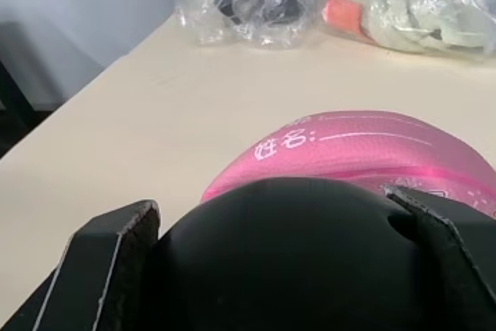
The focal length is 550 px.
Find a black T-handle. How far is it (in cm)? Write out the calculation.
Position in the image: (280, 294)
Edges: (145, 296), (422, 326)
Size in the image = √((422 − 145)² + (326 − 296)²) = 279 px
Actual size ≈ 3.9 cm
Distance from the camera = focal length × actual size / size in the image = 550 × 3.9 / 279 = 7.7 cm
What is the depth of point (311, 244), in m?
0.075
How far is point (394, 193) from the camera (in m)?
0.095
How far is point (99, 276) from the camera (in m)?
0.068
